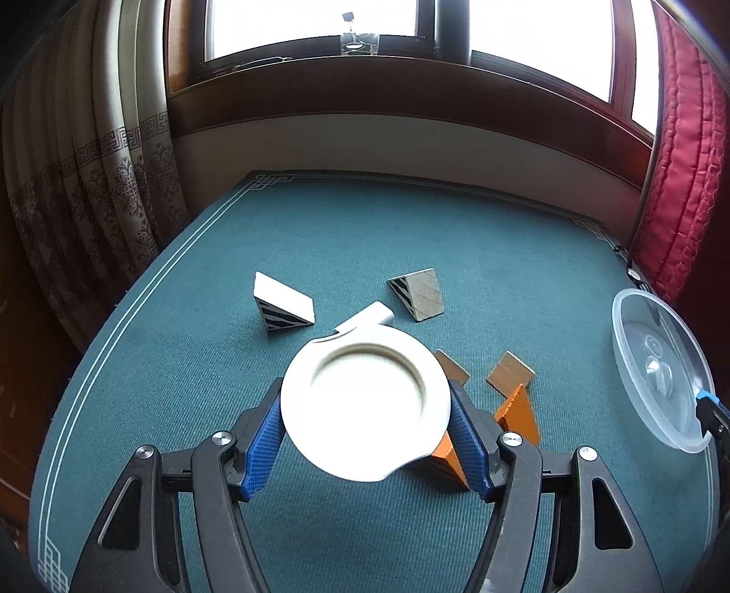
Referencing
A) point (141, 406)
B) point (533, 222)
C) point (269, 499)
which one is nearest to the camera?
point (269, 499)

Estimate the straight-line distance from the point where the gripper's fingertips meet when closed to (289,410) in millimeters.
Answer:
45

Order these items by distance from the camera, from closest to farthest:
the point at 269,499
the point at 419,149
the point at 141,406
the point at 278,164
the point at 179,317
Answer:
1. the point at 269,499
2. the point at 141,406
3. the point at 179,317
4. the point at 419,149
5. the point at 278,164

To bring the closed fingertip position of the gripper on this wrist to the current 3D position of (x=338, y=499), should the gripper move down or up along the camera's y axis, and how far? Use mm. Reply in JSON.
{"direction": "down", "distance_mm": 79}

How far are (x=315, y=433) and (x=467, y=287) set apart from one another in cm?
23.0

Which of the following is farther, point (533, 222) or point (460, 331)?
point (533, 222)

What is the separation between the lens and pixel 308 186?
439 millimetres

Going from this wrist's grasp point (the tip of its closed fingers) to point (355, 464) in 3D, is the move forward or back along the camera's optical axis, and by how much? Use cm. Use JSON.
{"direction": "back", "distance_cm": 4.5}

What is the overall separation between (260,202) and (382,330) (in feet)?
1.228

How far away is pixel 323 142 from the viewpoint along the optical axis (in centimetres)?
45.4

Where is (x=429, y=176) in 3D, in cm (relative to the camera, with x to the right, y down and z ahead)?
(12.1, -25.0, 47.6)

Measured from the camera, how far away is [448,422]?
0.340 feet

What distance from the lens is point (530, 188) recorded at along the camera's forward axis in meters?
0.449

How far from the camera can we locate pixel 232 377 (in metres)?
0.195

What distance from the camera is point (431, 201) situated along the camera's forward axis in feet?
1.351

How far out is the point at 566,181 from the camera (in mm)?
415

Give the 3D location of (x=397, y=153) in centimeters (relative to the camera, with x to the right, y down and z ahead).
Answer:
(5.9, -28.5, 45.3)

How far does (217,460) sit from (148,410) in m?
0.169

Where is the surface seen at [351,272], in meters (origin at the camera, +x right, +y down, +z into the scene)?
(-0.014, -0.037, 0.284)

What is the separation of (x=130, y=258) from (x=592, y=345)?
0.900m

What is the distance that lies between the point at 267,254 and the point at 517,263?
30.1 cm

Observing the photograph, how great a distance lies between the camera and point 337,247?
315mm

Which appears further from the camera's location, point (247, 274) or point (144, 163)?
point (144, 163)

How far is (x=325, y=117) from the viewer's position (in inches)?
16.39

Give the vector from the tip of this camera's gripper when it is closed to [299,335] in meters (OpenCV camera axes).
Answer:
(-0.053, -0.013, 0.096)

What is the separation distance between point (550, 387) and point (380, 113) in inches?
18.75
